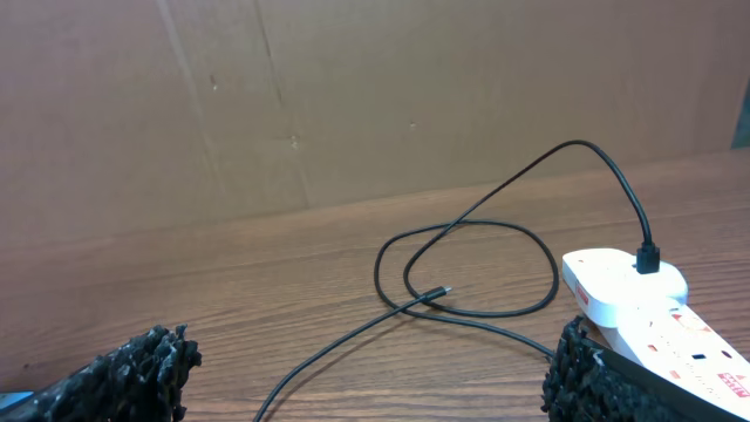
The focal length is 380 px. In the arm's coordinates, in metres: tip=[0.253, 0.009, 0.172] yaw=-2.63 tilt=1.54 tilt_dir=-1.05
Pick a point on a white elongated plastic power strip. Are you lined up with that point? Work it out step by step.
White elongated plastic power strip: pixel (654, 332)
Spot straight below the gripper: below the image
Error right in the image ≈ 0.175 m
Error up in the image ≈ 0.131 m
Image right, in the arm's axes = (cos(yaw), sin(yaw)) = (cos(-2.63), sin(-2.63)) = (-0.872, -0.490)
Image up, in the arm's axes = (-sin(yaw), cos(yaw)) = (0.490, -0.872)
Move = error right × image right + error up × image up = 0.175 × (-0.872, -0.490) + 0.131 × (0.490, -0.872) = (-0.088, -0.200) m
Target = tip + move = (0.253, 0.009) + (-0.088, -0.200) = (0.165, -0.191) m
Distance to move = √((-0.088)² + (-0.200)²) = 0.219 m
Lined up (within 0.02 m)? 0.219 ≥ 0.02, so no
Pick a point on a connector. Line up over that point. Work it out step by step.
Connector: pixel (647, 257)
Spot straight below the gripper: below the image
Error right in the image ≈ 0.181 m
Error up in the image ≈ 0.160 m
Image right, in the arm's axes = (cos(yaw), sin(yaw)) = (cos(-2.63), sin(-2.63)) = (-0.872, -0.490)
Image up, in the arm's axes = (-sin(yaw), cos(yaw)) = (0.490, -0.872)
Move = error right × image right + error up × image up = 0.181 × (-0.872, -0.490) + 0.160 × (0.490, -0.872) = (-0.079, -0.228) m
Target = tip + move = (0.253, 0.009) + (-0.079, -0.228) = (0.174, -0.219) m
Distance to move = √((-0.079)² + (-0.228)²) = 0.241 m
Lined up before moving (within 0.02 m)? 0.241 ≥ 0.02, so no
